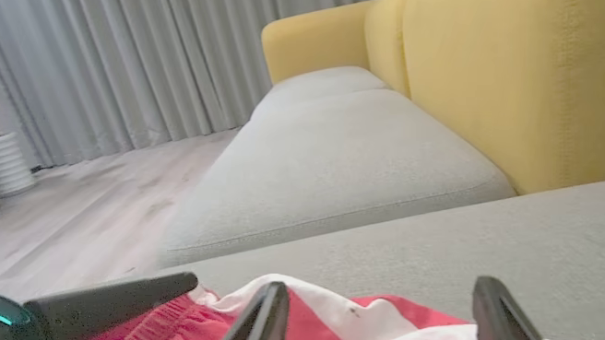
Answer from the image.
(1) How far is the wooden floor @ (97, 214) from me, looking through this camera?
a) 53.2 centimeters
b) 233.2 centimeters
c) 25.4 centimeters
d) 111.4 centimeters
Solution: b
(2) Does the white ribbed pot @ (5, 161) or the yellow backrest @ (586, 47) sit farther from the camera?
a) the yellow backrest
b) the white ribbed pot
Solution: b
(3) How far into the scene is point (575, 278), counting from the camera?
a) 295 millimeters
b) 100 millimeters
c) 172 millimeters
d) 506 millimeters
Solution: a
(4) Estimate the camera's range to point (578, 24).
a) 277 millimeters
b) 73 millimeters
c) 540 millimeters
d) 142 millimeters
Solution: c
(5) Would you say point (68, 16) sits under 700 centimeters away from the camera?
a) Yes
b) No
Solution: a
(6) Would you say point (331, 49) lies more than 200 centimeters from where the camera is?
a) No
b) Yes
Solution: b
